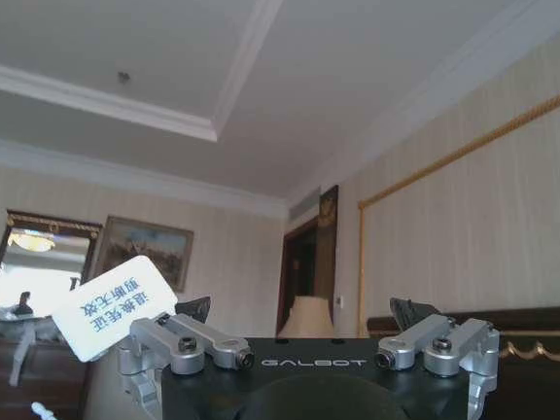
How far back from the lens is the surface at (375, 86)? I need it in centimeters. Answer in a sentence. The surface at (375, 86) has a depth from the camera of 234.4cm.
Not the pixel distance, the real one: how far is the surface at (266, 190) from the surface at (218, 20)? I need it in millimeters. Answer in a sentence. The segment joining the surface at (266, 190) and the surface at (218, 20) has a length of 2114mm.
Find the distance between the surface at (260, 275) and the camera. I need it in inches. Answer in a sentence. In camera coordinates, the surface at (260, 275) has a depth of 155.8in.
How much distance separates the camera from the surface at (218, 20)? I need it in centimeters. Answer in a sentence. The surface at (218, 20) appears at a camera distance of 210.0cm.
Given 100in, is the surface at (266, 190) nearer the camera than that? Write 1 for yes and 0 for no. 0
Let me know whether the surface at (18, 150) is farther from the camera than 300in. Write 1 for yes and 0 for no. 0
